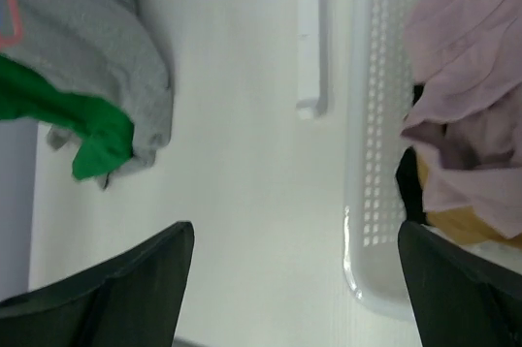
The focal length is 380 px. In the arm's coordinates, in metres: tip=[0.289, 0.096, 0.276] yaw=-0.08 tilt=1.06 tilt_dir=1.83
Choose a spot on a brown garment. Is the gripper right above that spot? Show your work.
Brown garment: pixel (461, 224)
Going straight down, the gripper lands at: (436, 218)
Gap right in the picture ≈ 0.029 m
Gap up in the picture ≈ -0.005 m
Picture right, in the arm's axes = (cos(yaw), sin(yaw)) = (cos(-0.08), sin(-0.08)) = (0.997, -0.080)
Picture up, in the arm's axes = (-sin(yaw), cos(yaw)) = (0.080, 0.997)
Move = gap right × picture right + gap up × picture up = 0.029 × (0.997, -0.080) + (-0.005) × (0.080, 0.997) = (0.029, -0.007) m
Goal = tip + move = (0.289, 0.096) + (0.029, -0.007) = (0.318, 0.089) m
Distance to move = √(0.029² + (-0.007)²) = 0.030 m
Lined up (within 0.02 m)? 0.030 ≥ 0.02, so no
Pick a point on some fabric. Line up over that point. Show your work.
Fabric: pixel (505, 43)
Going straight down, the gripper lands at: (436, 218)
Gap right in the picture ≈ 0.074 m
Gap up in the picture ≈ 0.114 m
Picture right, in the arm's axes = (cos(yaw), sin(yaw)) = (cos(-0.08), sin(-0.08)) = (0.997, -0.080)
Picture up, in the arm's axes = (-sin(yaw), cos(yaw)) = (0.080, 0.997)
Move = gap right × picture right + gap up × picture up = 0.074 × (0.997, -0.080) + 0.114 × (0.080, 0.997) = (0.083, 0.108) m
Goal = tip + move = (0.289, 0.096) + (0.083, 0.108) = (0.372, 0.204) m
Distance to move = √(0.083² + 0.108²) = 0.136 m
Lined up before moving (within 0.02 m)? 0.136 ≥ 0.02, so no
